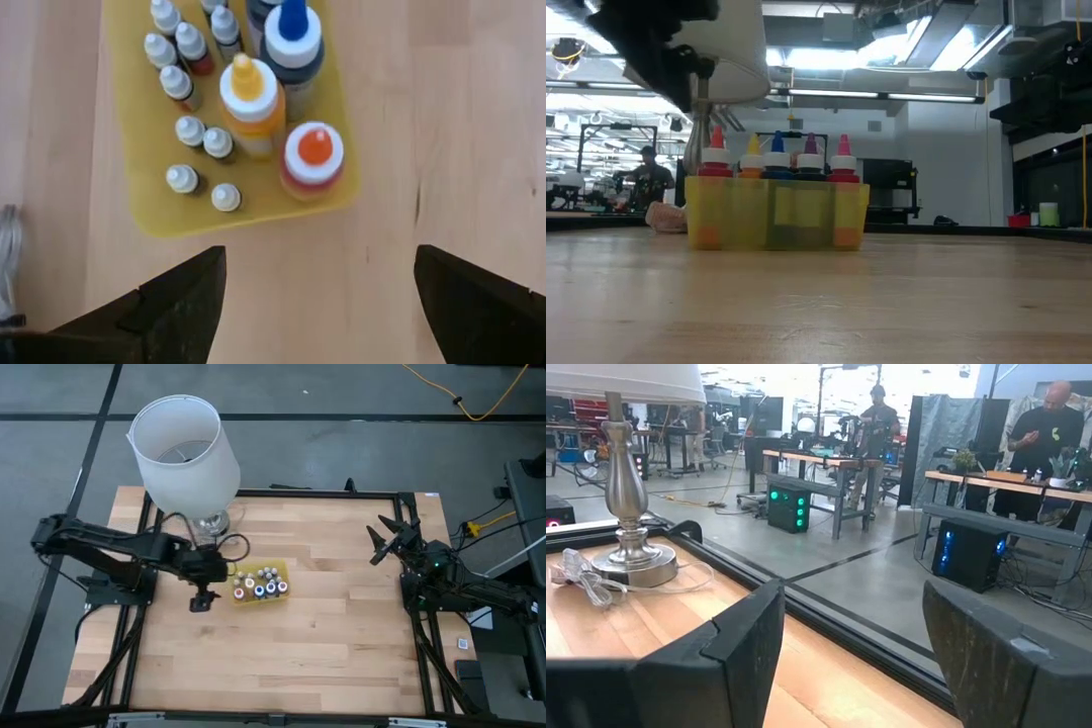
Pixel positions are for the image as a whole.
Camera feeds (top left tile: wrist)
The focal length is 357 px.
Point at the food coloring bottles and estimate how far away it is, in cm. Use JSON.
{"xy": [192, 132], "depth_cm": 22.2}
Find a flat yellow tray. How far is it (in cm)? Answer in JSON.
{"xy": [146, 164], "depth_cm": 25.9}
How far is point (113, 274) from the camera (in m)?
0.253
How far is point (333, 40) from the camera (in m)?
0.269
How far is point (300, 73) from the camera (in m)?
0.188
